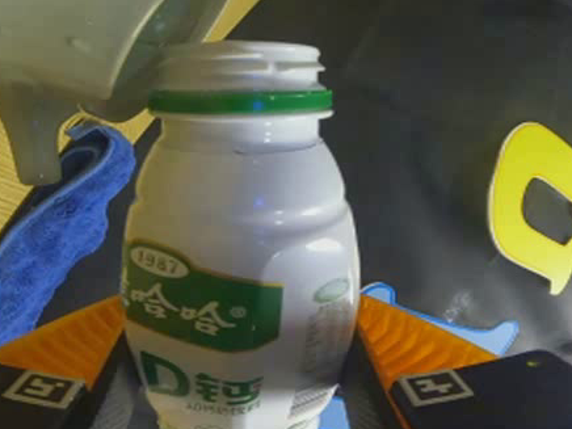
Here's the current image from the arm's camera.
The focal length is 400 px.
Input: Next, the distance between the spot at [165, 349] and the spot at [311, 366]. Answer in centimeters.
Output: ~3.9 cm
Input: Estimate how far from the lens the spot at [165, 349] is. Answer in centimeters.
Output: ~9.2 cm
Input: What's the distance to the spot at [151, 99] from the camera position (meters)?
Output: ~0.080 m
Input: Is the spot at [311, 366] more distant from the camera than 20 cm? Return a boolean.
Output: false
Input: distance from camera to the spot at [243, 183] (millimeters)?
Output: ~79 mm
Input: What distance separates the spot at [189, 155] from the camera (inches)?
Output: ~3.1 in
